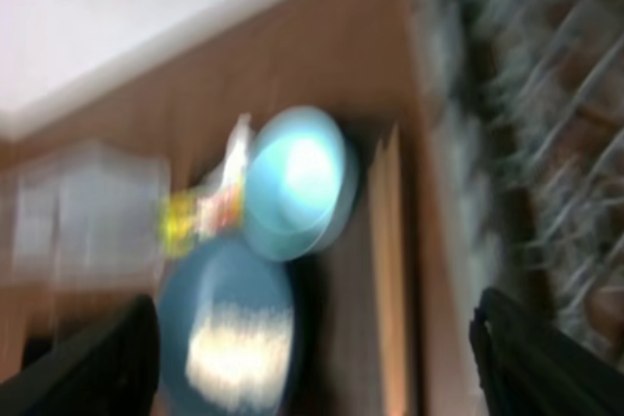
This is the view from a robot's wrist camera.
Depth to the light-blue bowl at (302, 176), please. around 463 mm
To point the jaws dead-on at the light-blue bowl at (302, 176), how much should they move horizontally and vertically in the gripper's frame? left 9 mm, down 131 mm
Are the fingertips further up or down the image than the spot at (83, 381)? up
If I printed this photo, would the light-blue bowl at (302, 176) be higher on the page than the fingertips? yes
